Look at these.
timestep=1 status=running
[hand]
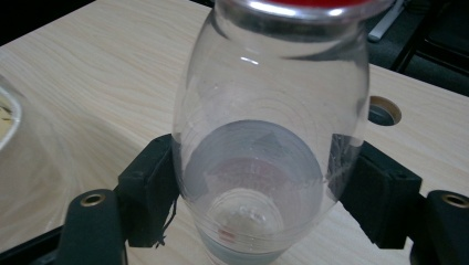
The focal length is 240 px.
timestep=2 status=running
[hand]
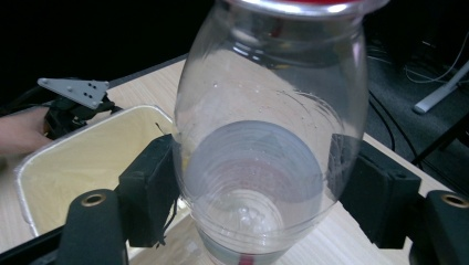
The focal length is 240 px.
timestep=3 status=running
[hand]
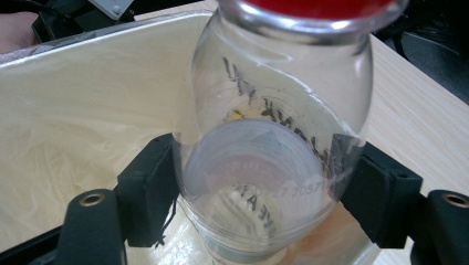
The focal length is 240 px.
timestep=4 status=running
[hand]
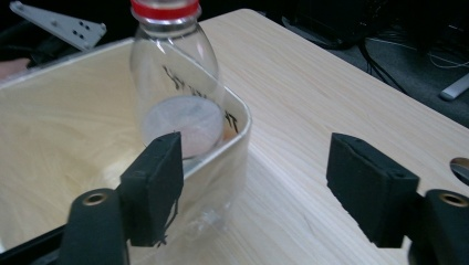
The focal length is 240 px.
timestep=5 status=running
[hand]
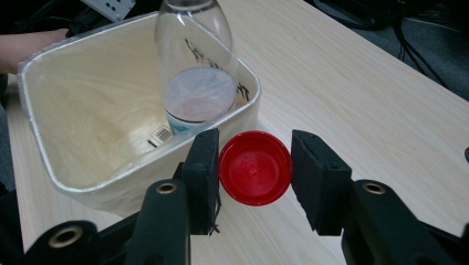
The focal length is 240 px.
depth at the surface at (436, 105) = 365 mm.
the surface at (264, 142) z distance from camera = 95 mm.
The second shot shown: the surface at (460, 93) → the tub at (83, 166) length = 2192 mm.
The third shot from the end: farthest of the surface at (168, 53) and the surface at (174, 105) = The surface at (174, 105).
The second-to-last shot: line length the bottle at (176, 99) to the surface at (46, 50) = 241 mm.
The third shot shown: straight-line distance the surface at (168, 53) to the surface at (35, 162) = 107 mm.
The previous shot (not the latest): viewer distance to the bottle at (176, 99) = 139 mm.
